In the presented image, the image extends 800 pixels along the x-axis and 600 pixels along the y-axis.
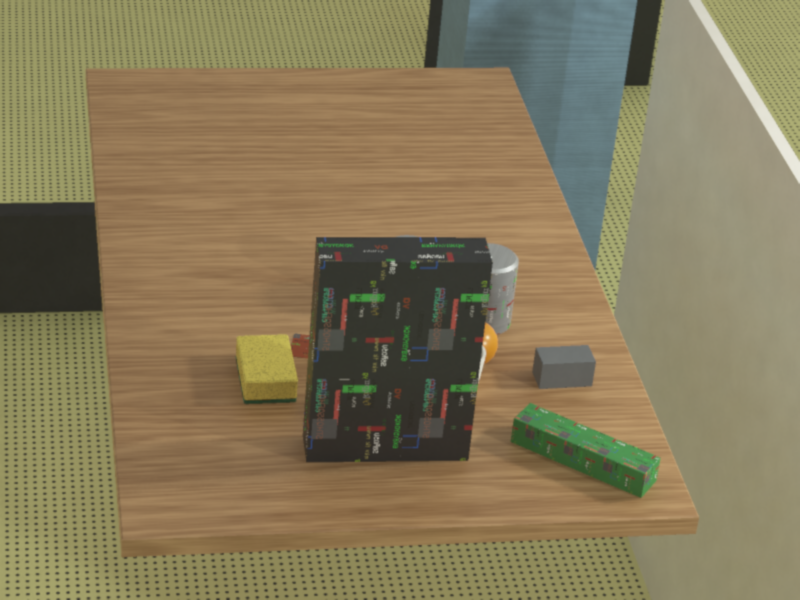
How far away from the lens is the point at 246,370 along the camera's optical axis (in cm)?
276.4

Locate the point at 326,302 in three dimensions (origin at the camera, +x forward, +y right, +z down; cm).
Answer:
(254.1, -8.7, 0.3)

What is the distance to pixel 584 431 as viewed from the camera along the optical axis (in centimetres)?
270.8

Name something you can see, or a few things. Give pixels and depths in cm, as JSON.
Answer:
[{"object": "sponge", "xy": [266, 369], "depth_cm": 276.9}, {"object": "block", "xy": [563, 366], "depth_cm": 283.0}]

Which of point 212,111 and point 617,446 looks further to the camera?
point 212,111

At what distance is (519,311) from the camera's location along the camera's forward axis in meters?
2.997

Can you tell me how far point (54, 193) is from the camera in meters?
4.736

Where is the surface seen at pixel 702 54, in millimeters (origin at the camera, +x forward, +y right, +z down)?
(3415, 483, -392)

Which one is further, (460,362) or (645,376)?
(645,376)

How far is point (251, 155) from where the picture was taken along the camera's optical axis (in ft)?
10.831

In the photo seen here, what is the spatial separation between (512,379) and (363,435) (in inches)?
11.27

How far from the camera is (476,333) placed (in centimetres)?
259.2

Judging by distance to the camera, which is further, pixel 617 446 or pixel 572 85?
pixel 572 85

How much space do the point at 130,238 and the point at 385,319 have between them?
0.640 meters

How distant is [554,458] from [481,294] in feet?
0.903

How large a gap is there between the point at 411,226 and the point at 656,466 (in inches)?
25.89

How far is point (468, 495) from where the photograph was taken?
2.643m

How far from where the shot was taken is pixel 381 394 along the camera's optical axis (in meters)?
2.626
